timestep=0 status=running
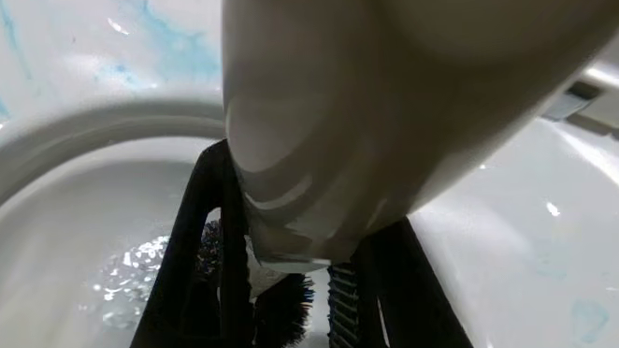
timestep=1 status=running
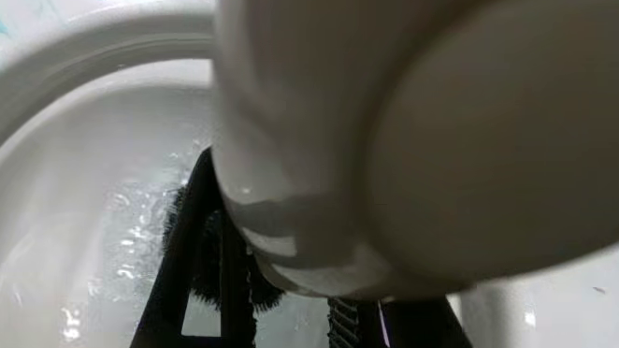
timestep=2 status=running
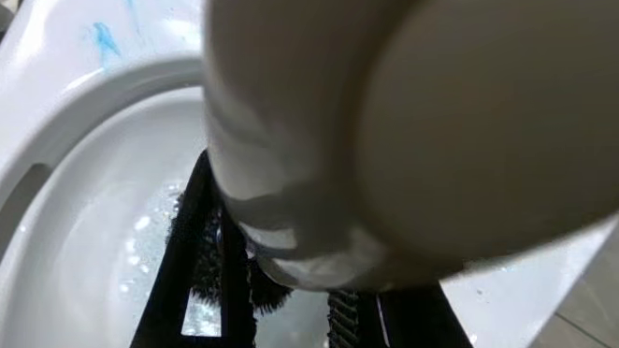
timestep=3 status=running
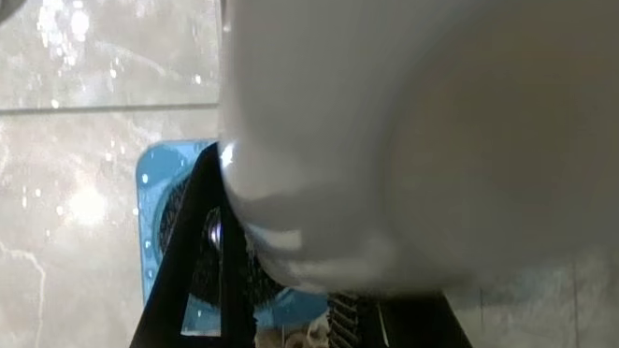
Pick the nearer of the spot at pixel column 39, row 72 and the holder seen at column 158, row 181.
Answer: The holder seen at column 158, row 181
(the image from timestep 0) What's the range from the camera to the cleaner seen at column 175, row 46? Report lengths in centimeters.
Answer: 26.4 cm
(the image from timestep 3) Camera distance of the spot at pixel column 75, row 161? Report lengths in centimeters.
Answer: 46.4 cm
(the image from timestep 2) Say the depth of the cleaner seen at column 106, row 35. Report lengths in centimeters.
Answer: 38.2 cm
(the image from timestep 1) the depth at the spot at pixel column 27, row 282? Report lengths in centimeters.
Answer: 34.3 cm
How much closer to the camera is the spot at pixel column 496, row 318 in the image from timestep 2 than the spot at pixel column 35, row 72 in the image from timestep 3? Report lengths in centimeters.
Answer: 9.4 cm
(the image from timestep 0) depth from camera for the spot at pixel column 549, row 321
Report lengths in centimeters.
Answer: 26.6 cm
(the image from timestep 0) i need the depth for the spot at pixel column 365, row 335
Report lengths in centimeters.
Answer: 8.9 cm
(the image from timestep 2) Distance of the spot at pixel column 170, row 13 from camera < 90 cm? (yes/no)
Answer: Yes
